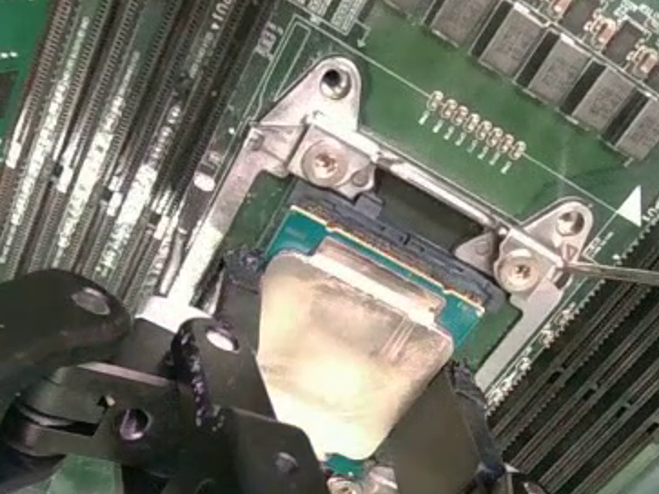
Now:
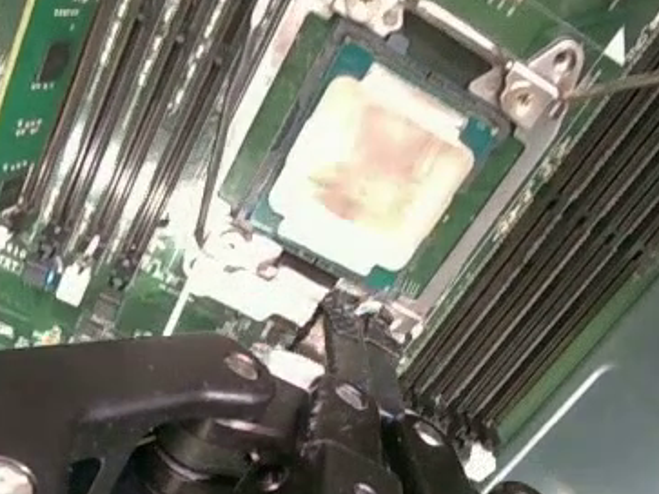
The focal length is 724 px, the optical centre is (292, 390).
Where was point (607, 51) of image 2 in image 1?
[620, 211]
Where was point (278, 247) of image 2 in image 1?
hidden
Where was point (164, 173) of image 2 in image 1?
hidden
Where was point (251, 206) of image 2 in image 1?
hidden
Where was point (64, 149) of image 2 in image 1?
out of view
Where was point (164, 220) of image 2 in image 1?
hidden
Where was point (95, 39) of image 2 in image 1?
[2, 201]
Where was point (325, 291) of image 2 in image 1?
hidden
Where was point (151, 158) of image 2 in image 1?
hidden
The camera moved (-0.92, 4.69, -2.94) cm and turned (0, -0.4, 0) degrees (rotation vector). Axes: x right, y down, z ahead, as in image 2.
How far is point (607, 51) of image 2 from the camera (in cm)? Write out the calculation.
Match in image 1: (620, 211)
Lens distortion: small
With the camera's turn undone = (620, 211) rotated by (0, 0.4, 0) degrees = (626, 210)
Shift in y = 210 - 51 = 159 px
Pixels from centre = 210 - 390 = -180 px
Depth = (focal length · move down - pixels from centre · move ahead) / shift = (724 · 4.69 - (-180) · (-2.94)) / 159 = (3395.56 - 529.2) / 159 = 2866.36 / 159 = 18.0 cm
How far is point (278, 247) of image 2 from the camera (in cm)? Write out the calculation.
Match in image 1: hidden, so can't triangulate
Depth by eye ≈ 20.2 cm
